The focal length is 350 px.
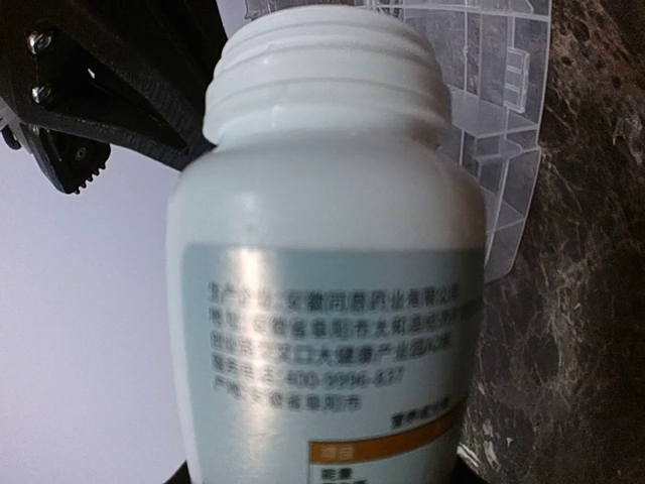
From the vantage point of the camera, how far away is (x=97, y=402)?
363 mm

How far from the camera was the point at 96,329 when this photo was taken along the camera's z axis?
1.155ft

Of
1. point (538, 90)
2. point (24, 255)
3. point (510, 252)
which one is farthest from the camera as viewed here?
point (24, 255)

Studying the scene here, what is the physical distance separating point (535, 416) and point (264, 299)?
4.19 inches

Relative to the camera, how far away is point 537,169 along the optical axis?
0.069m

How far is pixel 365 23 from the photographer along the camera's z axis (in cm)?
3.5

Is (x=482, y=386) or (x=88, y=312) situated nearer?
(x=482, y=386)

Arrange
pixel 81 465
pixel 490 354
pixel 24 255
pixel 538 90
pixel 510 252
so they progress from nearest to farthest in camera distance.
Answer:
pixel 538 90 < pixel 510 252 < pixel 490 354 < pixel 24 255 < pixel 81 465

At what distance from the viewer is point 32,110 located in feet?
0.233

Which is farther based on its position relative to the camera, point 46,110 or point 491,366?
point 491,366

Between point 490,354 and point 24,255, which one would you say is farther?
point 24,255

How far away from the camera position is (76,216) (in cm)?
33.2

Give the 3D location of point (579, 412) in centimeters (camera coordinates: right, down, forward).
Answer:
(7.2, 4.6, 6.6)

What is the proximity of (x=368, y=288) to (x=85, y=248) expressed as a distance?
0.406 m

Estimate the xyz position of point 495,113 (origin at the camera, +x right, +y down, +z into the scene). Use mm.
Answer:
(47, -34, 77)

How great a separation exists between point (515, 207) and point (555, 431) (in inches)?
2.73

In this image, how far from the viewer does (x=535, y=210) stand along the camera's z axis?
0.243ft

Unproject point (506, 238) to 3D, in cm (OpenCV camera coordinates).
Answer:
(5.5, -0.1, 8.8)

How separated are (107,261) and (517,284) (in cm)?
38.8

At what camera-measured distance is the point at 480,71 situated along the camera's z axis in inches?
3.04

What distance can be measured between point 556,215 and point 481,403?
9.3cm

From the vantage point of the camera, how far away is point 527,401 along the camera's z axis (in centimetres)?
9.0

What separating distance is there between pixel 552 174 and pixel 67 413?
0.553 meters
